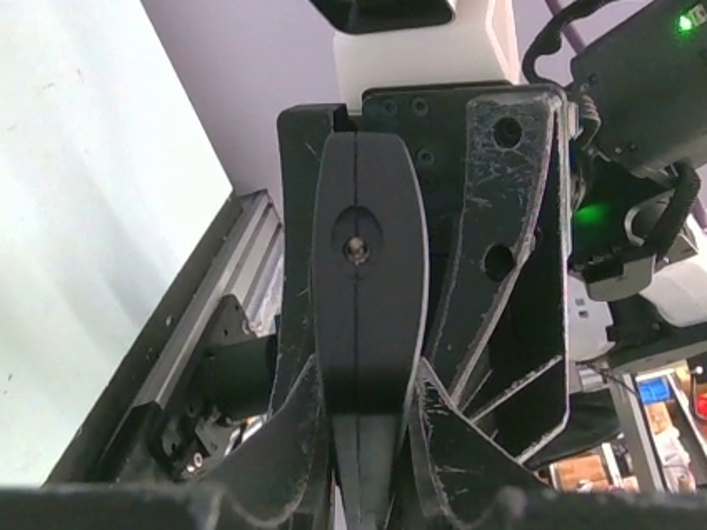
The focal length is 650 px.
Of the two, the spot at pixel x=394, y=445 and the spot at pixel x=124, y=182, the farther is the spot at pixel x=124, y=182.
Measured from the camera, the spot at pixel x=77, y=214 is 46 centimeters away.
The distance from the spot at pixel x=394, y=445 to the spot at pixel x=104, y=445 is 37 centimeters.
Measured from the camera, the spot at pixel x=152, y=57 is 62 centimeters away.
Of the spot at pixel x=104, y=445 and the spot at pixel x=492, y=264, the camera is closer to the spot at pixel x=492, y=264.
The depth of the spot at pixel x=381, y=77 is 20 centimeters.
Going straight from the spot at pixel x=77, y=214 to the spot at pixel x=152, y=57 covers 23 centimeters.
